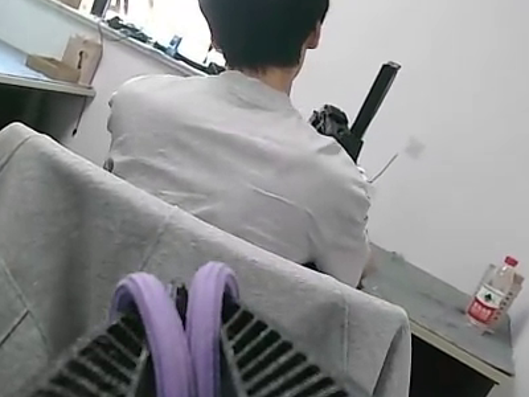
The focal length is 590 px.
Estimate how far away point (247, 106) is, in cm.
85.6
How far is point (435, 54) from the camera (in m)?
2.005
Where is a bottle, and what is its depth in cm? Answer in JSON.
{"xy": [497, 290], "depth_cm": 168.5}
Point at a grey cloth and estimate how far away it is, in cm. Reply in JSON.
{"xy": [7, 273], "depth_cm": 57.7}
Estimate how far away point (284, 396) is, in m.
0.094
